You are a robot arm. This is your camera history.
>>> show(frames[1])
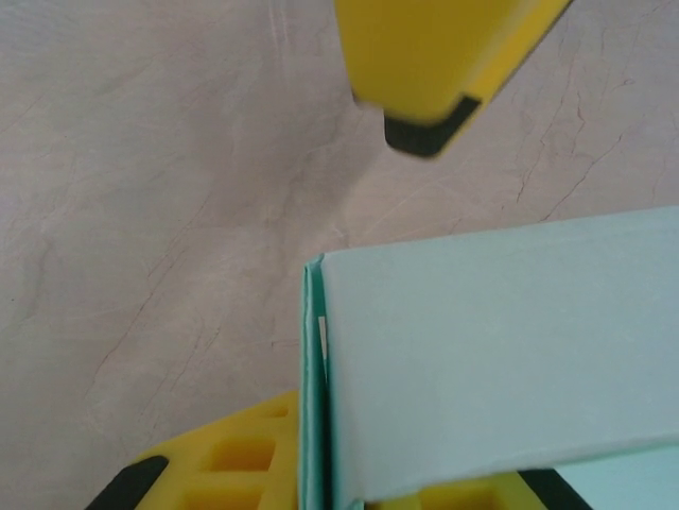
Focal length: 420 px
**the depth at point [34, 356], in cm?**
The depth is 17cm.

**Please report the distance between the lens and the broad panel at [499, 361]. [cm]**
I'd say 5cm.

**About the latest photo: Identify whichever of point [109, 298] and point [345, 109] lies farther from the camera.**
My answer is point [345, 109].

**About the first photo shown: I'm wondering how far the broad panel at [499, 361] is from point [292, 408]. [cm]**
That's roughly 4cm.

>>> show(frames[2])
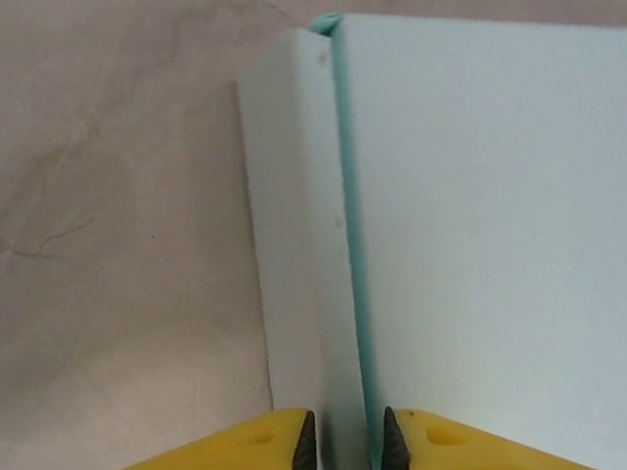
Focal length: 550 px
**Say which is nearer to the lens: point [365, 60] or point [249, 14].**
Point [365, 60] is the nearer one.

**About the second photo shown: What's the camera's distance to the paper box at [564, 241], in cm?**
Around 12cm.

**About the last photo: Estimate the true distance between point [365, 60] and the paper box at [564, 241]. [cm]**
Somewhere around 6cm.

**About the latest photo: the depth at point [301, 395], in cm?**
Looks like 11cm.

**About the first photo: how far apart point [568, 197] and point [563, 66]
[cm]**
It comes to 12cm.

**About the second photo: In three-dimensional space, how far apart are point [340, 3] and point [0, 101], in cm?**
Around 8cm, point to point.

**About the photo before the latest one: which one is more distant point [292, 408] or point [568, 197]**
Point [568, 197] lies farther out.

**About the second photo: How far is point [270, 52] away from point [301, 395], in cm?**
It comes to 7cm.

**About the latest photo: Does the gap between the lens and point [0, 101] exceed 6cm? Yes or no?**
yes

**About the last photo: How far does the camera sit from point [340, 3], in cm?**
Its depth is about 13cm.

